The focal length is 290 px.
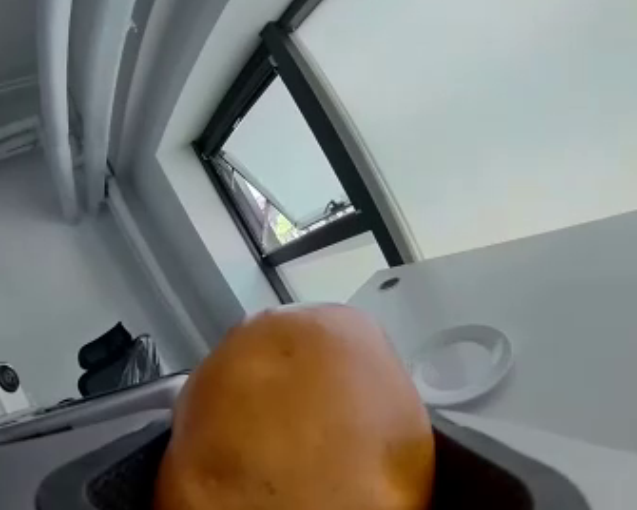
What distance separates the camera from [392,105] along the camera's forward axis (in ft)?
3.086

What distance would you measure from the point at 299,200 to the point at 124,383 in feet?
4.494

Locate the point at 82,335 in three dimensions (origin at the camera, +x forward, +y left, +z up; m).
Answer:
(1.756, 1.805, -0.619)

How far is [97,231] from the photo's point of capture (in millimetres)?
1968

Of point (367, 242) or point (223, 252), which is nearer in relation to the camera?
point (367, 242)

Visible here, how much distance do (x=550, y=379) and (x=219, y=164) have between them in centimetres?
177.0

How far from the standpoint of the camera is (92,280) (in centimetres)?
188.2

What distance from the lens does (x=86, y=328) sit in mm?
1787

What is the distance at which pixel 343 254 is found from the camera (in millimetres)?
1374

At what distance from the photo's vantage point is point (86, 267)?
1.871m

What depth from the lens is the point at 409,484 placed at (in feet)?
0.184

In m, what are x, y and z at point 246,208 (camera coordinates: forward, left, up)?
(1.716, 0.442, 0.289)

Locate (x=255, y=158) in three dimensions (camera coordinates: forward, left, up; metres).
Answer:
(1.570, 0.353, 0.551)

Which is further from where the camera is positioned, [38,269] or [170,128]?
[38,269]

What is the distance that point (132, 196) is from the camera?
6.396 feet

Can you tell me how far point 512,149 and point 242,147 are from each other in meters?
1.322

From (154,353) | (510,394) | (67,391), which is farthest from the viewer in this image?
(67,391)

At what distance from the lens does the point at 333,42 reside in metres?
0.941

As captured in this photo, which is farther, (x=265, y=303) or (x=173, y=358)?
(x=173, y=358)

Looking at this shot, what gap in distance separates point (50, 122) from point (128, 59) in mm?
457

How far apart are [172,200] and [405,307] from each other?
5.036 ft

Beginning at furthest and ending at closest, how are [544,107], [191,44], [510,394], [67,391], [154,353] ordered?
1. [67,391]
2. [154,353]
3. [191,44]
4. [544,107]
5. [510,394]

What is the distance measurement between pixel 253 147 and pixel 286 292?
2.914 ft
